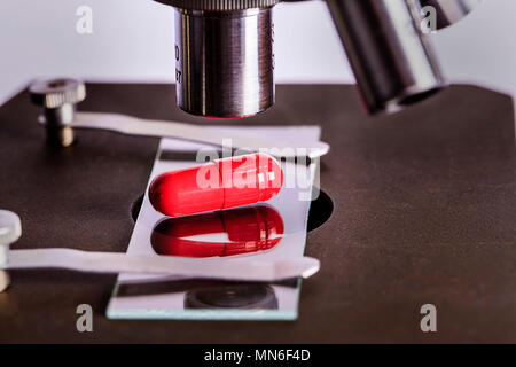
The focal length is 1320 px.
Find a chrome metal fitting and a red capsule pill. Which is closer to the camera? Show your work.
Chrome metal fitting: at (59, 107), depth ≈ 24.1 cm
Red capsule pill: at (217, 185), depth ≈ 20.8 cm
Compare the depths: 20.8 < 24.1
Answer: red capsule pill
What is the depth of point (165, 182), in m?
0.21
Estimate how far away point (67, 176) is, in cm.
22.7
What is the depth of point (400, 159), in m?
0.23
